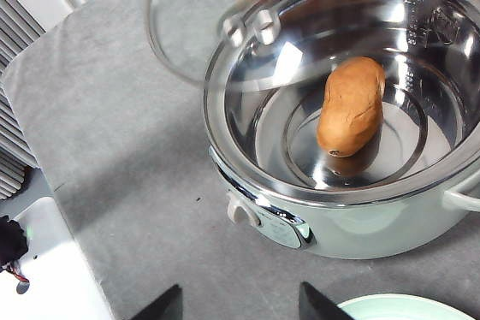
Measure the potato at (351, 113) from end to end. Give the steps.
Actual span ≈ 8.8 cm
Opposite edges: (343, 157), (363, 57)
Apparent span = √((363 - 343)² + (157 - 57)²) = 102 px
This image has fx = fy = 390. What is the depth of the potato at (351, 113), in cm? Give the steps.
Depth = focal length · actual span / apparent span = 390 · 8.8 / 102 = 33.6 cm
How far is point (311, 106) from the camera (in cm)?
42.3
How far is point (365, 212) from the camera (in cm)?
26.1
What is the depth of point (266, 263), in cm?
39.8
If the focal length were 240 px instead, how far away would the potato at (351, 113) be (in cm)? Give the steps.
Depth = focal length · actual span / apparent span = 240 · 8.8 / 102 = 20.7 cm
